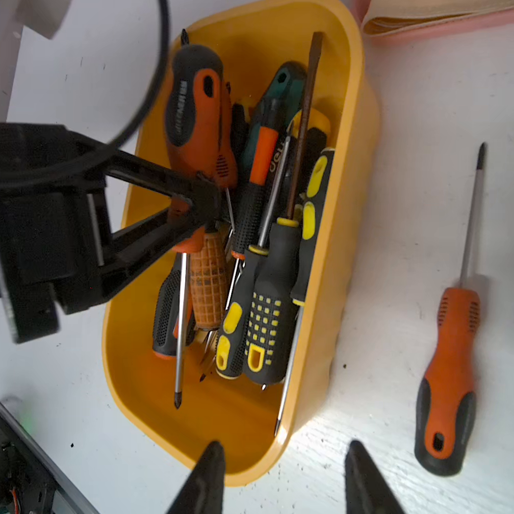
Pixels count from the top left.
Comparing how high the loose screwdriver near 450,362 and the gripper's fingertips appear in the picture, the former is higher.
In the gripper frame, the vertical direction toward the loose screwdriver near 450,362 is down.
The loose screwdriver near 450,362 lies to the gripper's right.
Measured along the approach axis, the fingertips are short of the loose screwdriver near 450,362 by 6.6 centimeters.
